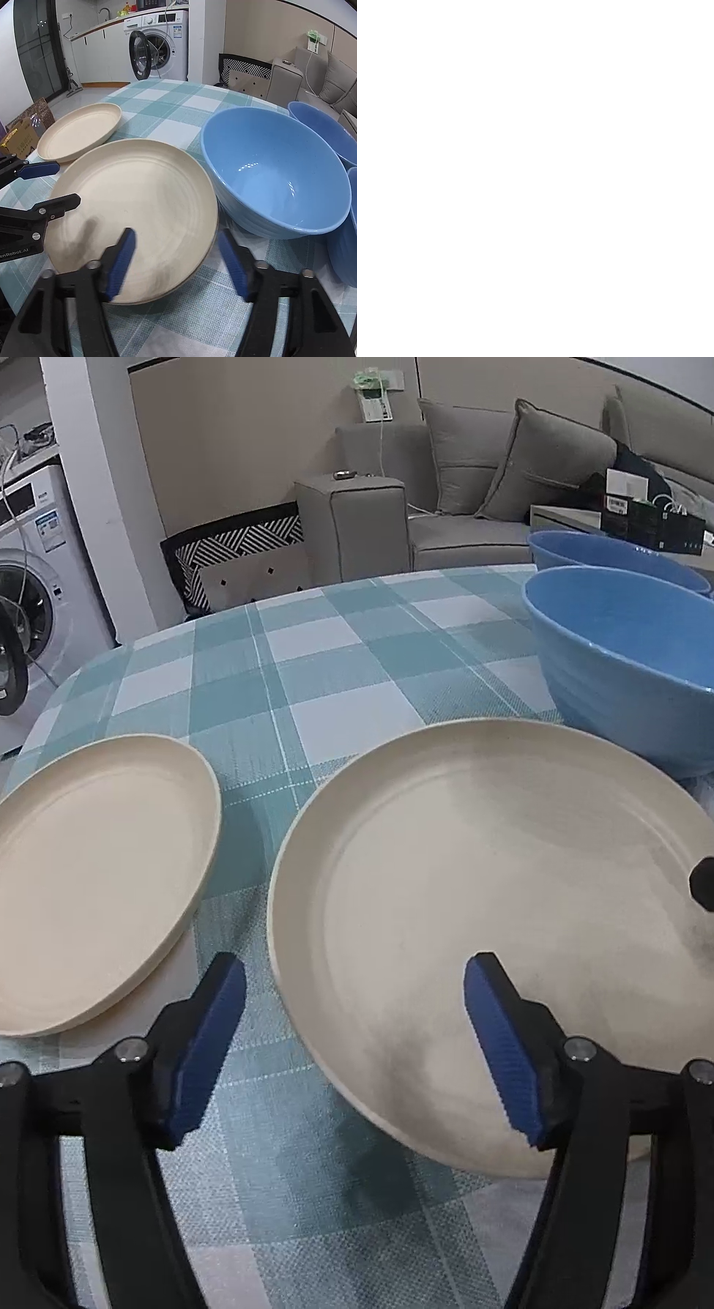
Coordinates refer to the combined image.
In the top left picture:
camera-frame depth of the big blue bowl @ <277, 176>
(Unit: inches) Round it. 8
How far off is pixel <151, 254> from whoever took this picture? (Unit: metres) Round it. 0.16
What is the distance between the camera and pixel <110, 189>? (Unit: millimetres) 204
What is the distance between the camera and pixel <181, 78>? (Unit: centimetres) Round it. 124
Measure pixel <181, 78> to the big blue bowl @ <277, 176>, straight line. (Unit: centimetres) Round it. 134
